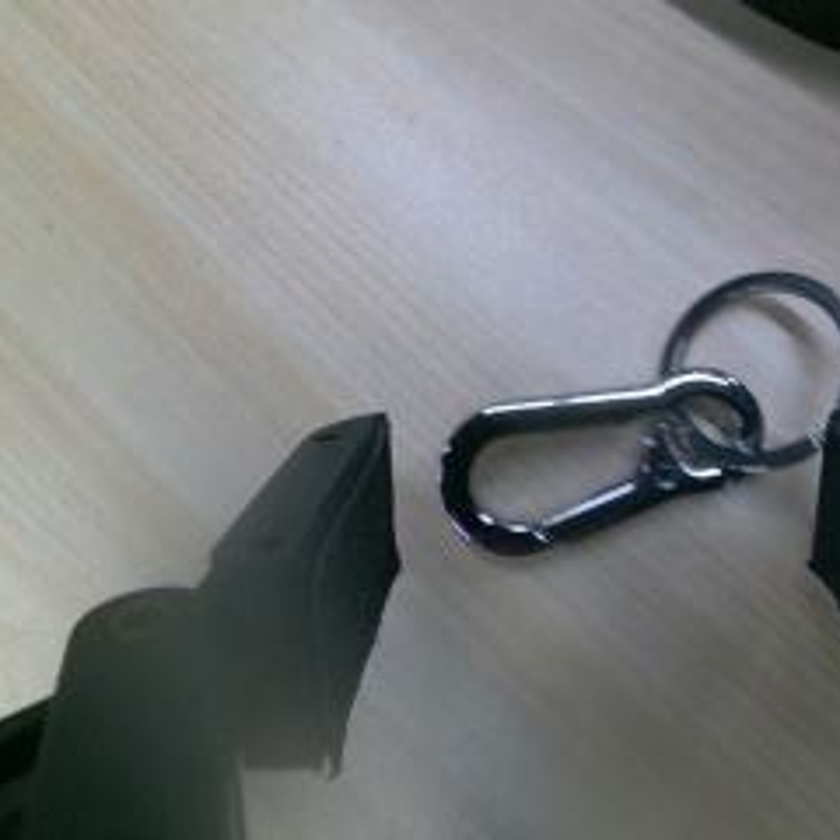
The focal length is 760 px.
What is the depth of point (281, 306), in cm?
12.9
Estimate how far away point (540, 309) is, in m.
0.124
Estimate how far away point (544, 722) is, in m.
0.116
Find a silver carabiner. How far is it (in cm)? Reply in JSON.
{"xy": [670, 474], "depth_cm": 11.7}
